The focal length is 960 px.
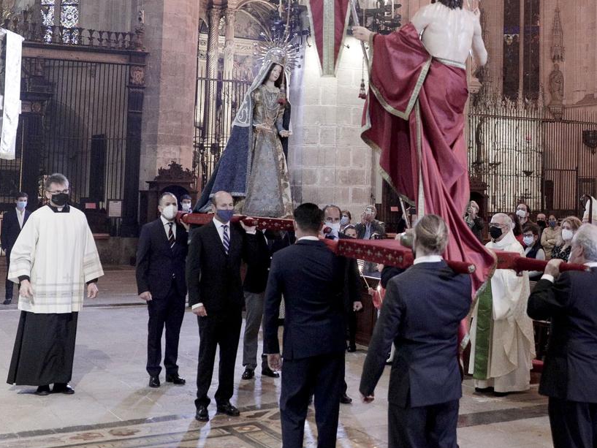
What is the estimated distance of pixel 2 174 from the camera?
20.4 m

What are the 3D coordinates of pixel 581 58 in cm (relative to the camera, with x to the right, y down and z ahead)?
(733, -429, 2410)

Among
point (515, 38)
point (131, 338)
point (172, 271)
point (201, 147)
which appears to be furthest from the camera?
point (515, 38)

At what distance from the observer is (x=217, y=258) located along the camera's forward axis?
736 centimetres

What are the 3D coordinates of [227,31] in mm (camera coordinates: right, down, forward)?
(-1615, -4470, 22512)

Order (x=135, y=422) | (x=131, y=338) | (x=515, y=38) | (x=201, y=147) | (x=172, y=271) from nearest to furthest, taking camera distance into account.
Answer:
(x=135, y=422) < (x=172, y=271) < (x=131, y=338) < (x=201, y=147) < (x=515, y=38)

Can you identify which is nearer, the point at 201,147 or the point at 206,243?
the point at 206,243

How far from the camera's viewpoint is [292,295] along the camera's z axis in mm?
5441

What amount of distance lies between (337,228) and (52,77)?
1058 centimetres

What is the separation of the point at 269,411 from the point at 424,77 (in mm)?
3313

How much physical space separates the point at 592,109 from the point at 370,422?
18298 millimetres

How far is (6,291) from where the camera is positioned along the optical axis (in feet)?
47.4

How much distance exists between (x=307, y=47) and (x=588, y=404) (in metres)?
8.60

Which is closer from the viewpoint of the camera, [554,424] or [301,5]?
[554,424]

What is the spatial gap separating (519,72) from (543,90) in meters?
0.96

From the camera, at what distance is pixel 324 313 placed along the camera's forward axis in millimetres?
5470

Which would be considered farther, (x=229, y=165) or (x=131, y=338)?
(x=131, y=338)

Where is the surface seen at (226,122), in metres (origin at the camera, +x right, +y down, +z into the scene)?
(-1.51, -2.21, 21.21)

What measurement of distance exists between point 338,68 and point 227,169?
17.5ft

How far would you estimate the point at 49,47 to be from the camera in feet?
62.1

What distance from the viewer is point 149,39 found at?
18.9 m

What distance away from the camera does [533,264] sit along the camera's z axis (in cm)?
492

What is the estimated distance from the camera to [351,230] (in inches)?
425
